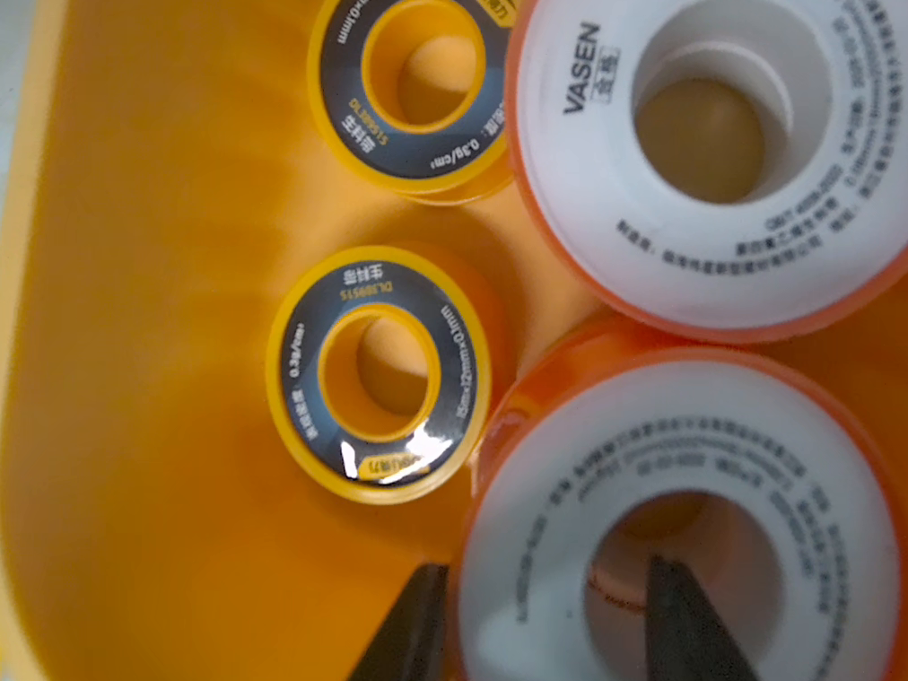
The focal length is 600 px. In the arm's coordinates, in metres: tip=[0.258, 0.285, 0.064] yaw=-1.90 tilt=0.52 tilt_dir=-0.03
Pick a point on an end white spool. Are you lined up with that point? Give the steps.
End white spool: pixel (672, 439)
Where the gripper would land: (532, 599)
Error right in the image ≈ 0.021 m
Error up in the image ≈ 0.025 m
Image right, in the arm's axes = (cos(yaw), sin(yaw)) = (cos(-1.90), sin(-1.90)) = (-0.323, -0.946)
Image up, in the arm's axes = (-sin(yaw), cos(yaw)) = (0.946, -0.323)
Move = error right * image right + error up * image up = 0.021 * (-0.323, -0.946) + 0.025 * (0.946, -0.323) = (0.017, -0.028) m
Goal = tip + move = (0.258, 0.285) + (0.017, -0.028) = (0.275, 0.257) m
Distance to move = sqrt(0.017^2 + (-0.028)^2) = 0.033 m
Lined up (within 0.02 m)? 0.033 >= 0.02, so no
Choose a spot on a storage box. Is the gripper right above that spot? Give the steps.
Storage box: pixel (93, 196)
Where the gripper would land: (532, 599)
Error right in the image ≈ -0.075 m
Error up in the image ≈ 0.060 m
Image right, in the arm's axes = (cos(yaw), sin(yaw)) = (cos(-1.90), sin(-1.90)) = (-0.323, -0.946)
Image up, in the arm's axes = (-sin(yaw), cos(yaw)) = (0.946, -0.323)
Move = error right * image right + error up * image up = -0.075 * (-0.323, -0.946) + 0.060 * (0.946, -0.323) = (0.081, 0.052) m
Goal = tip + move = (0.258, 0.285) + (0.081, 0.052) = (0.339, 0.337) m
Distance to move = sqrt(0.081^2 + 0.052^2) = 0.096 m
Lined up (within 0.02 m)? 0.096 >= 0.02, so no
